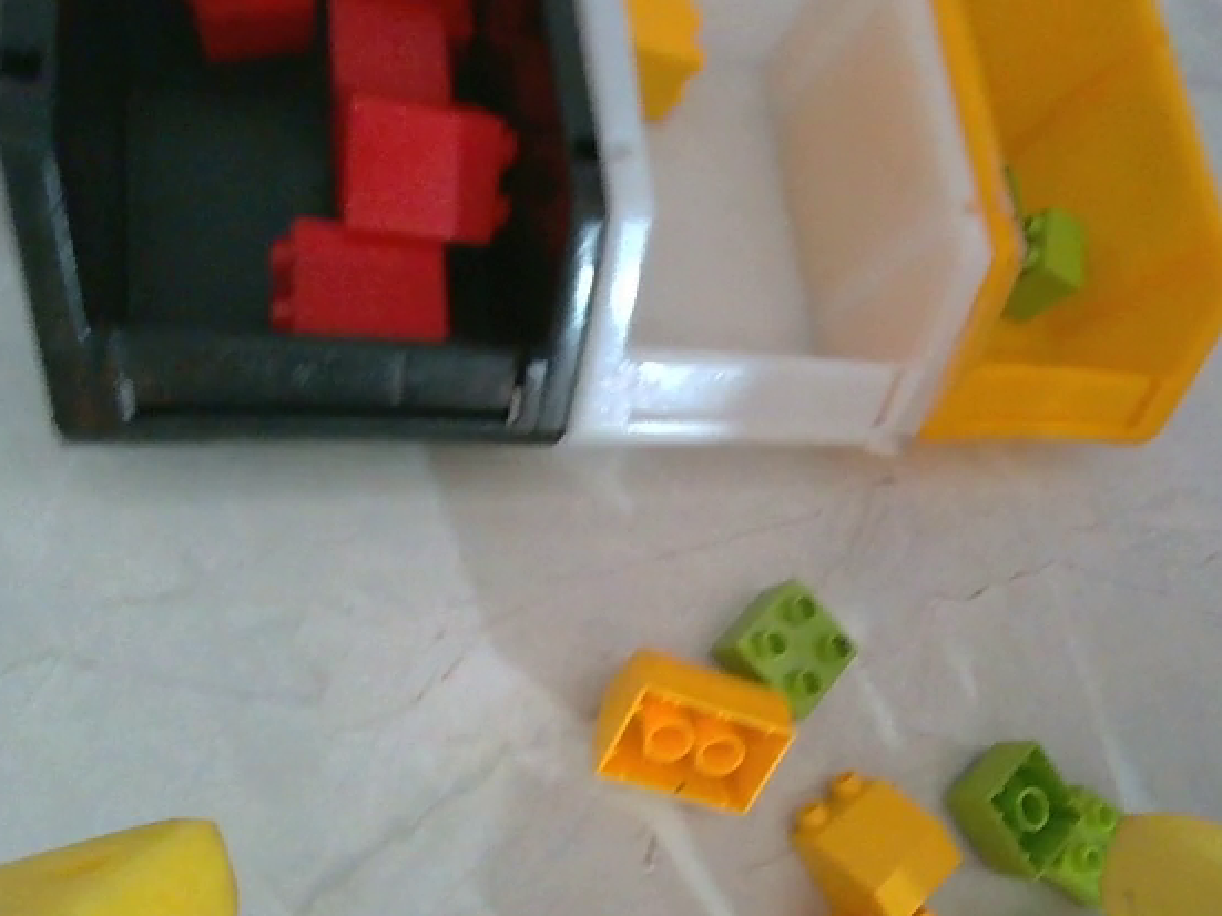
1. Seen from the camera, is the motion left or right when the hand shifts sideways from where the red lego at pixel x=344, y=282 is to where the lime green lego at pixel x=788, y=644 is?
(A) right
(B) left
A
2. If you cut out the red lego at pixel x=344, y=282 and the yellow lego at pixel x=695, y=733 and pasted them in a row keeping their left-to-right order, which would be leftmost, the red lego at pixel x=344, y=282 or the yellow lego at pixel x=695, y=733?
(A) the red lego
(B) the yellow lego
A
